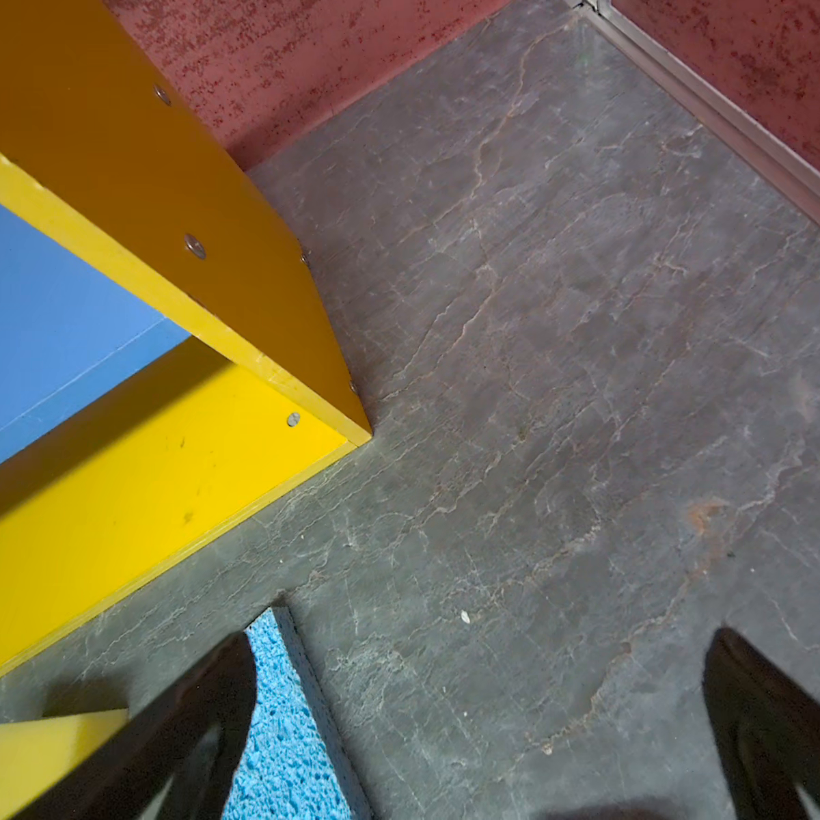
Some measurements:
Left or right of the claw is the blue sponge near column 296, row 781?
left
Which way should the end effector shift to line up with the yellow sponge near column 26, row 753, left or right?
left
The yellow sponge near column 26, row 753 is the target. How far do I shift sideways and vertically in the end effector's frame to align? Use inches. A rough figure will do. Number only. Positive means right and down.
(-10, 7)
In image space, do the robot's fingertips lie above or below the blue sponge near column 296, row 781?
above
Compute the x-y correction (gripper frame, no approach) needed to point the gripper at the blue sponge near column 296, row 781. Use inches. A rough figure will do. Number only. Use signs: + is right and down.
(-3, 6)
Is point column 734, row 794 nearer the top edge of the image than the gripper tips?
no
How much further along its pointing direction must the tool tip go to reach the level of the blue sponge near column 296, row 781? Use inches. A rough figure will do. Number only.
2
